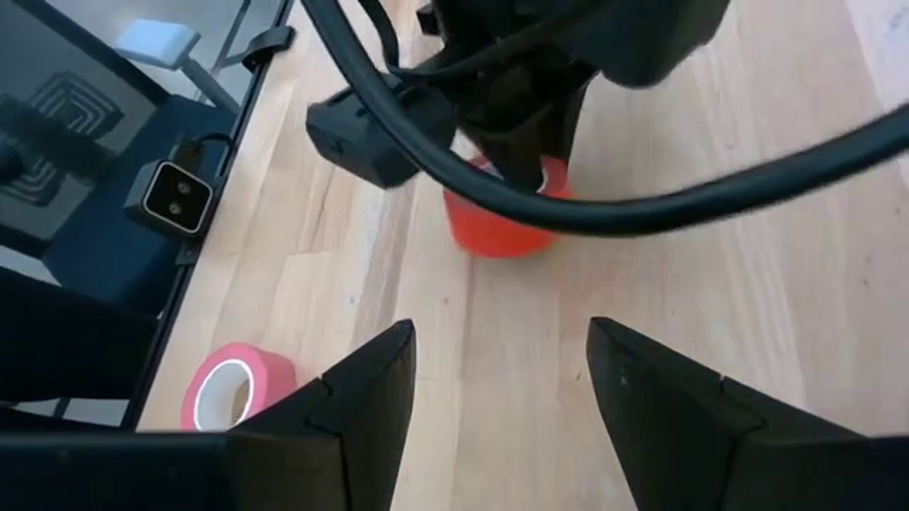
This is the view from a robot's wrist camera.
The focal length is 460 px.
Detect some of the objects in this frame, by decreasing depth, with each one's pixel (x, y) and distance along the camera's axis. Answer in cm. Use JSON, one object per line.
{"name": "blue chair", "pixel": [118, 121], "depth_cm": 111.8}
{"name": "black square camera", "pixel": [165, 198], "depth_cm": 33.2}
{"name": "pink tape roll", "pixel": [208, 405], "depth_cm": 26.1}

